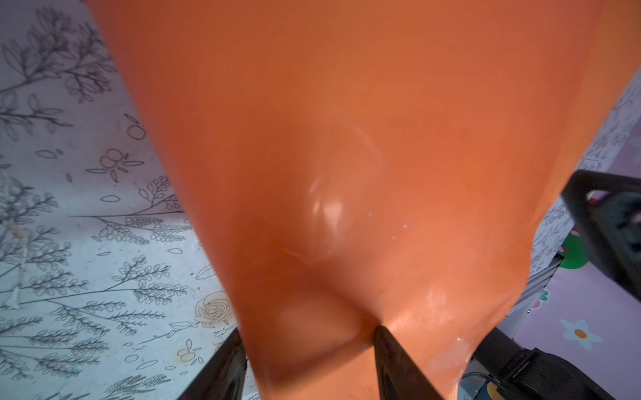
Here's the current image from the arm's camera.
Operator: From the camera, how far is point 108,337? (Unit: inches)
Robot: About 4.8 in.
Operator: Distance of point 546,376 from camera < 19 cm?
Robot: nope
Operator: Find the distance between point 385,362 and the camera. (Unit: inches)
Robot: About 3.1 in from the camera.
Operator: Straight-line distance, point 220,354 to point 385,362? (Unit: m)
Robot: About 0.057 m apart.
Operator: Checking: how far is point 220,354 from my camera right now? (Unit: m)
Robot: 0.077 m or so.
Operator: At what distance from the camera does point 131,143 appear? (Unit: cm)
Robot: That's 9.2 cm.
